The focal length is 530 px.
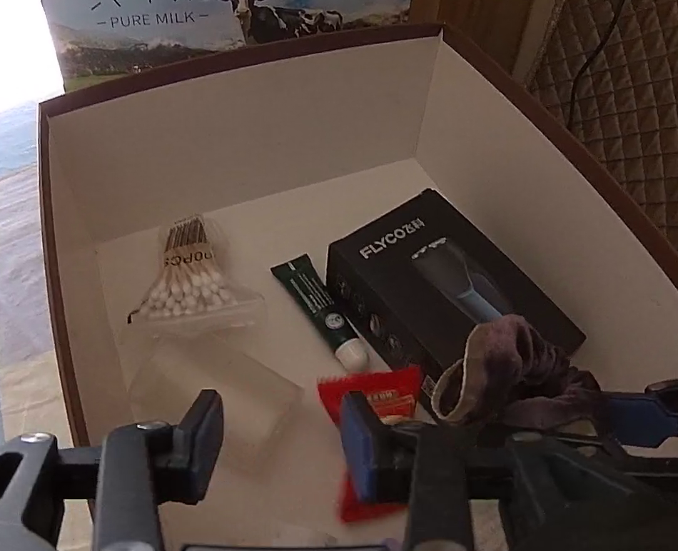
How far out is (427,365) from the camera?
0.823ft

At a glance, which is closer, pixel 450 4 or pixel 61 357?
pixel 61 357

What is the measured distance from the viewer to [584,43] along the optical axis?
578mm

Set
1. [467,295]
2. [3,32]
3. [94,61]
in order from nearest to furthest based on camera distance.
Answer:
[467,295], [94,61], [3,32]

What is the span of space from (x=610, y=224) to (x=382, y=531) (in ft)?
0.60

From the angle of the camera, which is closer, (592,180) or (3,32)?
(592,180)

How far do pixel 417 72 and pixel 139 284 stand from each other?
21.8 cm

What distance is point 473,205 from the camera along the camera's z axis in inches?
13.44

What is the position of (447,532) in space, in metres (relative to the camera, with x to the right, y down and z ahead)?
(0.016, 0.035, 0.066)

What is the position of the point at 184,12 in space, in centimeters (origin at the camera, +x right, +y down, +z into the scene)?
(-10.4, -18.5, 32.9)

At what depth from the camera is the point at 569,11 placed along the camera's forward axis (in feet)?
1.89

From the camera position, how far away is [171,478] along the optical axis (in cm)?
9.2

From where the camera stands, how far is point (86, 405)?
157 millimetres

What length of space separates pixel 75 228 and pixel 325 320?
141 millimetres

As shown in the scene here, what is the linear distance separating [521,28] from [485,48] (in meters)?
0.08

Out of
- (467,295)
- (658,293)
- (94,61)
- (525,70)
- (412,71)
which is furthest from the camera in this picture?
(525,70)

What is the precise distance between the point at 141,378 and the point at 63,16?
0.27 meters

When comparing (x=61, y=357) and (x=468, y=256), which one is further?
(x=468, y=256)

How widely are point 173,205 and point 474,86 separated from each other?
19.8cm

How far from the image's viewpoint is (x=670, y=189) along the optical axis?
1.805 feet

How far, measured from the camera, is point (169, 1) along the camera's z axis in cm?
32.0

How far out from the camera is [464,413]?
158mm

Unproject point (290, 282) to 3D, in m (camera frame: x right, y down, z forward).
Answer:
(-0.028, 0.004, 0.306)
